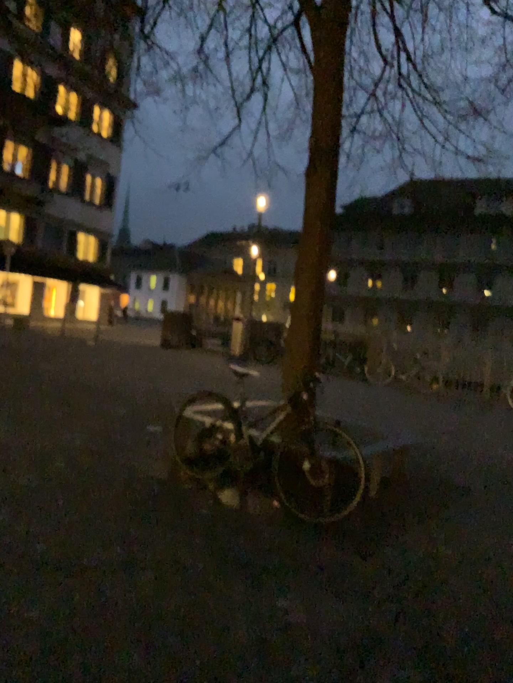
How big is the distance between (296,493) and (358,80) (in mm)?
3003

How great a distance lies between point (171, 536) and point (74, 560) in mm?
600

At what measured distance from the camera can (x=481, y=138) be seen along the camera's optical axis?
4.34m

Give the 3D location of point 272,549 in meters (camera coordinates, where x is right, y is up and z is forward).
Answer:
(0.10, -1.25, 3.32)

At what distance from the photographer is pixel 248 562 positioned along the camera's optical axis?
3.08 meters

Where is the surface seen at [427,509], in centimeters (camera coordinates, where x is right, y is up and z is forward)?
(134, -137, 449)

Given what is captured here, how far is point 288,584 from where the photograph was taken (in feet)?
9.50

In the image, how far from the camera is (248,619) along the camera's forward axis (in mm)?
2498

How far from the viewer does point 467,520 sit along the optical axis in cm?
436

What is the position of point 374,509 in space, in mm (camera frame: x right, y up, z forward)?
(893, -1324, 4332)

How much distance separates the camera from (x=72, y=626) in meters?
2.27

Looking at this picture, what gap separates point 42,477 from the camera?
12.9 feet

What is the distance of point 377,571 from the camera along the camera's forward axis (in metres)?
3.21

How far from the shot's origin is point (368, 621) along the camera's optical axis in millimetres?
2631

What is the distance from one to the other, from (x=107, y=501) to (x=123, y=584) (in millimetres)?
1062
